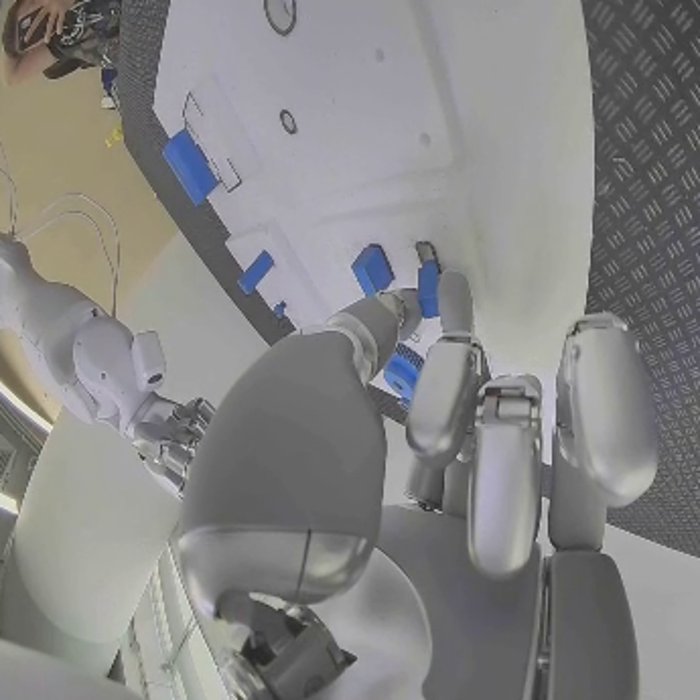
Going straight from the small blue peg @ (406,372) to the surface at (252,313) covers 47.8 centimetres.
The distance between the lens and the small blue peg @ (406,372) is 23.0 centimetres.
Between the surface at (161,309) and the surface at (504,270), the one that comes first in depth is the surface at (504,270).
